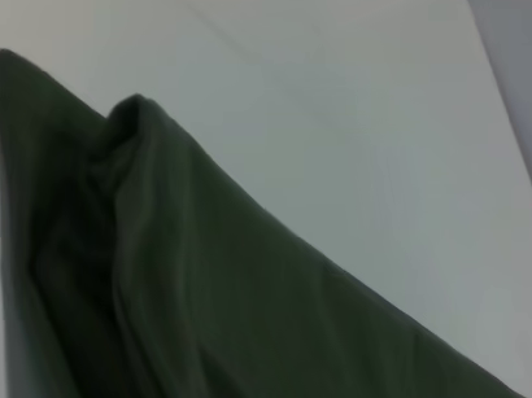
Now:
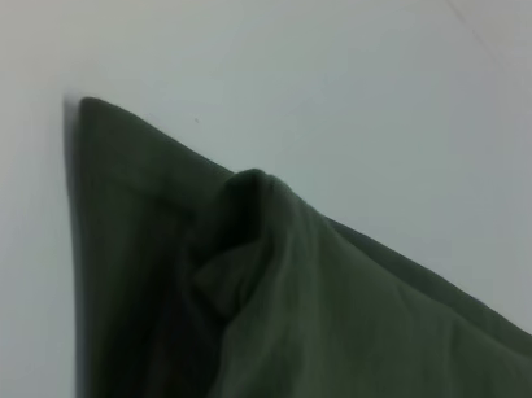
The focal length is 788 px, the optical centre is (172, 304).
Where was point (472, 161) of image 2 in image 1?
[344, 240]
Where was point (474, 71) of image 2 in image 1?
[333, 160]
